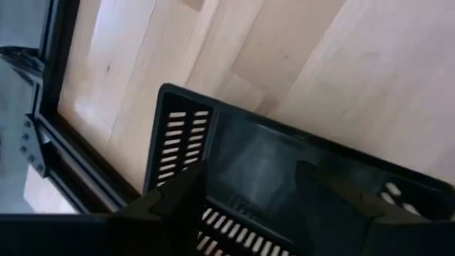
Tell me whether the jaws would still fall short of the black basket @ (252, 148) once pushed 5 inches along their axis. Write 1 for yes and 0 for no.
0

